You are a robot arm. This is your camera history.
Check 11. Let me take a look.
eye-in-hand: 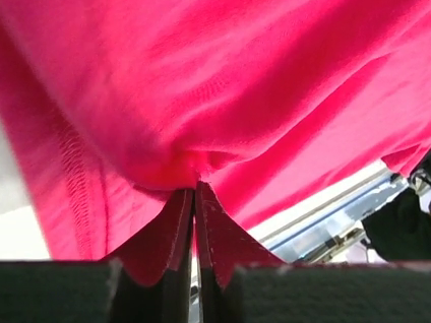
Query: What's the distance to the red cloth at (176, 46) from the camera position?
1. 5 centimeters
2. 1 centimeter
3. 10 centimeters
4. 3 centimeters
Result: 3
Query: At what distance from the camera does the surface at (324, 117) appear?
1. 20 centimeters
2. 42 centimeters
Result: 1
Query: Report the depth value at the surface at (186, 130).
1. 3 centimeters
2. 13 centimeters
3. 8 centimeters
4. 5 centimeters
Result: 2
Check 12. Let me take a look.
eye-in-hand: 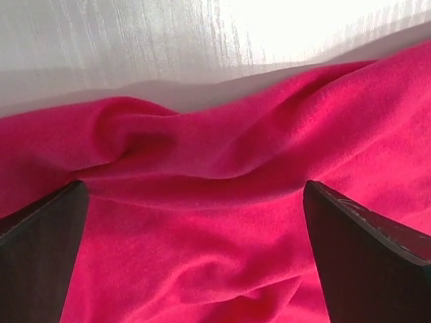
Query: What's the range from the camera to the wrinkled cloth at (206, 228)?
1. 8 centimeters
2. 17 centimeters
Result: 2
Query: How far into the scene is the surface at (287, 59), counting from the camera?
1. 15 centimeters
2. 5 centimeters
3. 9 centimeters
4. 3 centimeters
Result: 1
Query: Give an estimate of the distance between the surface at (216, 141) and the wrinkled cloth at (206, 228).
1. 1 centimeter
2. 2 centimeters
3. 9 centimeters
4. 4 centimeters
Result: 4
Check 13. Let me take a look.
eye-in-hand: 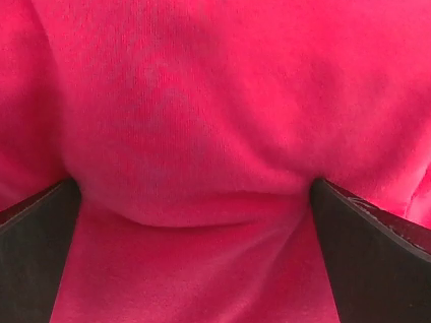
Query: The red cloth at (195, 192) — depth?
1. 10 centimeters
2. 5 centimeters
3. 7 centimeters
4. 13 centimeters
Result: 4
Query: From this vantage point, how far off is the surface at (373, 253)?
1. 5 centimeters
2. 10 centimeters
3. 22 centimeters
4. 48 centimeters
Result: 2
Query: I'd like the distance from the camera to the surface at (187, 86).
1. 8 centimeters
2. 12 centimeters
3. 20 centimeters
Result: 2
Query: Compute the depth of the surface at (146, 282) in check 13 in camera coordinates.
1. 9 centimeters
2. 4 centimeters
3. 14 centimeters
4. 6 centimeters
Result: 3
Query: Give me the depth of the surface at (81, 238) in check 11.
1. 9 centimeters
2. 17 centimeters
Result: 2
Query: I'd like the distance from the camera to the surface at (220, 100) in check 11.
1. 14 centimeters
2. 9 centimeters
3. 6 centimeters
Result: 1
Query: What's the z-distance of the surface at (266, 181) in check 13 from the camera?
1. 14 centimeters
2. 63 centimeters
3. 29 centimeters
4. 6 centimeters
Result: 1
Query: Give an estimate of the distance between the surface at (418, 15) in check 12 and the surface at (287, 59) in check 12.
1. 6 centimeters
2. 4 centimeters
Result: 1
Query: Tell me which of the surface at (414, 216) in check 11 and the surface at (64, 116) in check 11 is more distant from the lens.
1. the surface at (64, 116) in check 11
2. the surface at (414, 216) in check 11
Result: 2
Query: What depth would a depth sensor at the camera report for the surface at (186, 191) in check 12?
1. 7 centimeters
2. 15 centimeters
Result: 2
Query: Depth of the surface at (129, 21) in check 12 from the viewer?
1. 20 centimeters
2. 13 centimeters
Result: 2
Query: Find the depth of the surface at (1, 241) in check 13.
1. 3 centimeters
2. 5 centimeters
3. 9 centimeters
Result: 3
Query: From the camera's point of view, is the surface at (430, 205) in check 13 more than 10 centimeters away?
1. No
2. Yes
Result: 2
